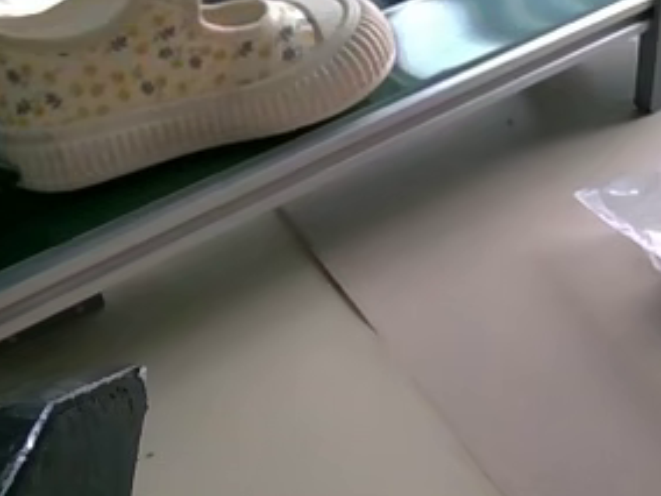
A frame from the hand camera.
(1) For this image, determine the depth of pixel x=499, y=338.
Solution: About 37.0 cm
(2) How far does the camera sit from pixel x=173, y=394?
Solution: About 36.2 cm
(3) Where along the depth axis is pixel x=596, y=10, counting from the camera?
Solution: About 46.1 cm
